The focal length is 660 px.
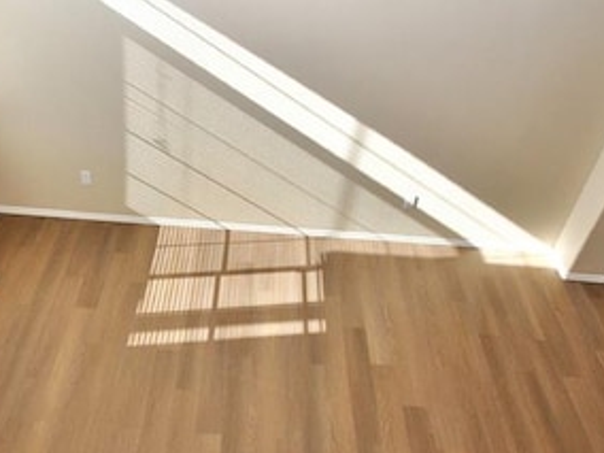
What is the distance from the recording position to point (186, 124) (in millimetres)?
4670

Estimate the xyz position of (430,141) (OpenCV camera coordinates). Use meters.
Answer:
(0.87, -0.57, 4.76)

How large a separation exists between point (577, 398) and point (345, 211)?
2019 millimetres

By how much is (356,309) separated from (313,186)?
978 millimetres

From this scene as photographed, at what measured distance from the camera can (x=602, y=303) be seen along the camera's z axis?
16.3 feet

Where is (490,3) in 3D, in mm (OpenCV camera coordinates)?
(1098, -1312, 4204)

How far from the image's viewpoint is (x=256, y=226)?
5.22 metres

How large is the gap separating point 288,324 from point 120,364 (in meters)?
1.15

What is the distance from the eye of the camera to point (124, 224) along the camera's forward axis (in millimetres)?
5181

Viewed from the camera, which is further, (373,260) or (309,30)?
(373,260)

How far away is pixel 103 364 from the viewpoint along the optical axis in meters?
4.01

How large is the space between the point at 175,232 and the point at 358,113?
1662 mm

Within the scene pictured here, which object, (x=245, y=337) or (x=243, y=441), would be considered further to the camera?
(x=245, y=337)

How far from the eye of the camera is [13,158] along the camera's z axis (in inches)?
191

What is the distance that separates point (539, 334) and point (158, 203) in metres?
2.89

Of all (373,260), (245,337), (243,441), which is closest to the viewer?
(243,441)

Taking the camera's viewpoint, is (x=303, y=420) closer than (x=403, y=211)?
Yes

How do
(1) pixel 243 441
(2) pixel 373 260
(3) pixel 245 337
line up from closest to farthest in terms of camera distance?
(1) pixel 243 441, (3) pixel 245 337, (2) pixel 373 260

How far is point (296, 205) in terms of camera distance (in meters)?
5.09

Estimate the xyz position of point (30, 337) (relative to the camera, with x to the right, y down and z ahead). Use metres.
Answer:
(-1.77, 0.72, 4.14)

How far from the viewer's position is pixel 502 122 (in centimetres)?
469

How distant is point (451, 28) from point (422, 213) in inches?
54.8

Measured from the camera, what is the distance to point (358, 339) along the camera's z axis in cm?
441
